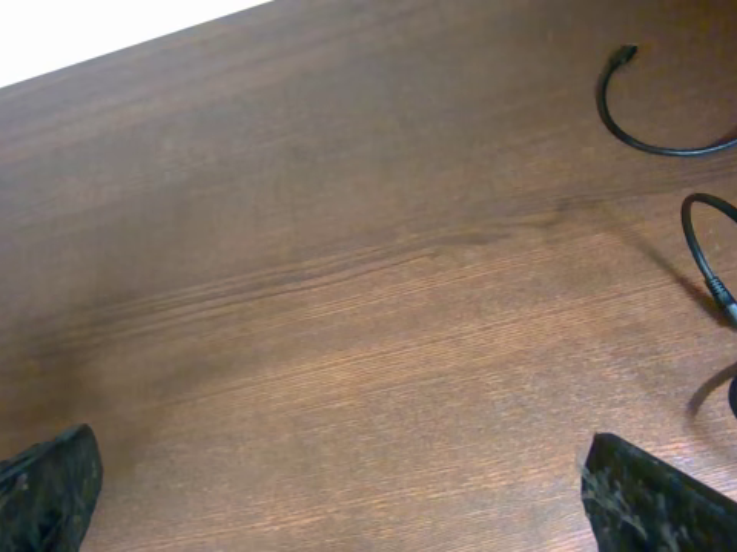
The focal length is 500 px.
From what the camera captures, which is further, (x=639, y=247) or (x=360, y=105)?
(x=360, y=105)

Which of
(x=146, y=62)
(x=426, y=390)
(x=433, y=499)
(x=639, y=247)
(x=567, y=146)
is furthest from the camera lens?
(x=146, y=62)

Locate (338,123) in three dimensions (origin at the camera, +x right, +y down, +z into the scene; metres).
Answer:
(-0.031, -0.157, 0.512)

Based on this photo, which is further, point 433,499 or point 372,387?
point 372,387

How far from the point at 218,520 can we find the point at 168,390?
0.369 feet

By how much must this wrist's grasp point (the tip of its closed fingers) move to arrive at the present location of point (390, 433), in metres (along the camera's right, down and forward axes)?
(0.020, 0.080, 0.270)

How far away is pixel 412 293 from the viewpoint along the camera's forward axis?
0.412m

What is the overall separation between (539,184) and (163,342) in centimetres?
35.5

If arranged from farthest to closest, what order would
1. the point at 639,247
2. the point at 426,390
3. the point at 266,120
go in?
the point at 266,120, the point at 639,247, the point at 426,390

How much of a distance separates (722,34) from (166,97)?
583mm

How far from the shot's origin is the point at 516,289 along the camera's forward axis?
40.1 cm

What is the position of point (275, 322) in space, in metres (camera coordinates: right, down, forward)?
(-0.079, 0.039, 0.418)

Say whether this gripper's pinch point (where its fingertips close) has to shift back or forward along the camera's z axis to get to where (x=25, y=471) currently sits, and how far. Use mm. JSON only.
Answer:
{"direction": "back", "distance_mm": 24}

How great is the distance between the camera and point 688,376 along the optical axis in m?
0.353

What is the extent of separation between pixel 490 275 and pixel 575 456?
14.6 centimetres

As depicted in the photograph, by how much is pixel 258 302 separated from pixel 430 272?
5.88 inches

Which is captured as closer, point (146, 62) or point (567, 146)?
point (567, 146)

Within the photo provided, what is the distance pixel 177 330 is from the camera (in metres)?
0.428

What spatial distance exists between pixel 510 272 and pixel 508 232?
3.8cm

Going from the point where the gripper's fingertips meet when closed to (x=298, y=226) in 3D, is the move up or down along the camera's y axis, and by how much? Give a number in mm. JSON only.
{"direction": "up", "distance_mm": 81}

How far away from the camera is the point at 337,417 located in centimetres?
37.4

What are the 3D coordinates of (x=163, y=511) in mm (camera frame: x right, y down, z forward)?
(-152, 175, 361)

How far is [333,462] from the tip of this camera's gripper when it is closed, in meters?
0.285

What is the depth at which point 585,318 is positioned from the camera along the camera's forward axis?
1.254 feet

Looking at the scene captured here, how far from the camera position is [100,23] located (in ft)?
1.967

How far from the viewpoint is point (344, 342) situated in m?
0.401

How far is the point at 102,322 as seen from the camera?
44.4 centimetres
